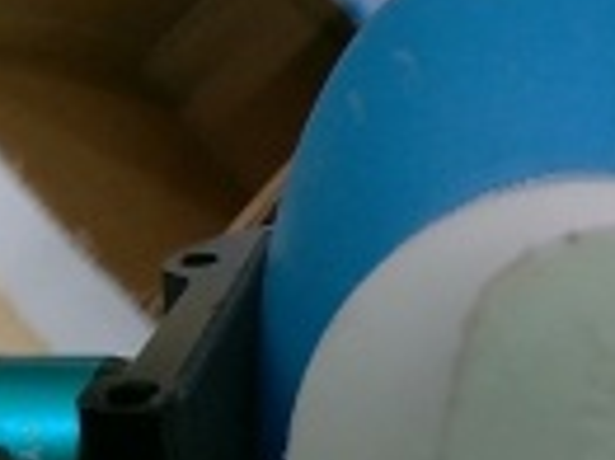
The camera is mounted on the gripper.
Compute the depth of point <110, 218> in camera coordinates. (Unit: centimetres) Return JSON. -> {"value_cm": 31.5}
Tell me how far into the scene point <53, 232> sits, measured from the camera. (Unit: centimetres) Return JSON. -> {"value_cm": 48.3}
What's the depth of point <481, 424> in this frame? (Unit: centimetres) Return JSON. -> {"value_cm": 6.3}
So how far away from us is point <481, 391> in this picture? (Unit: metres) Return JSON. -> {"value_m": 0.062}
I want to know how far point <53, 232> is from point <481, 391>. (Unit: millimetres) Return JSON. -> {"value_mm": 438}
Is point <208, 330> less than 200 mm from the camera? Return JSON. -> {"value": true}
